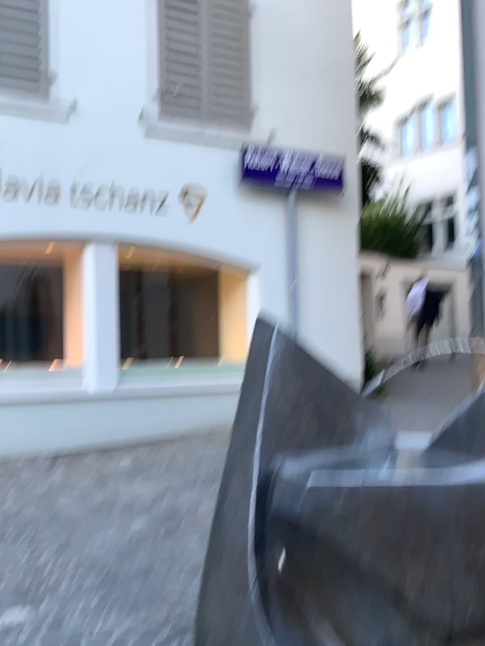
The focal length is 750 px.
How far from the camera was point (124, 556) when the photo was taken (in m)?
3.59

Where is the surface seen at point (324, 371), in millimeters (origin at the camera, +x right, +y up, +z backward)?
(243, -145, -2233)

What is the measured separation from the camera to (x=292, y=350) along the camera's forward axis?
2.20 metres

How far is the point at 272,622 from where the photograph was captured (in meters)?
1.87

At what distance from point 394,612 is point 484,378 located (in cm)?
61

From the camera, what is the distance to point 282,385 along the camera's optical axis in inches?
83.6

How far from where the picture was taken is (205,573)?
2017 mm

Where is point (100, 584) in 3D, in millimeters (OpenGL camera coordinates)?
(-639, -1180, -3330)

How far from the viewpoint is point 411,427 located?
2.14m

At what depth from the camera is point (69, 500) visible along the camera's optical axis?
4.31m

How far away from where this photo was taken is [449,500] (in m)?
1.66

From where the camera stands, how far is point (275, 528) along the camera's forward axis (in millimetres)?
1966

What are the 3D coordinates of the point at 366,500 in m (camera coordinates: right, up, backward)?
(0.30, -0.43, -1.83)
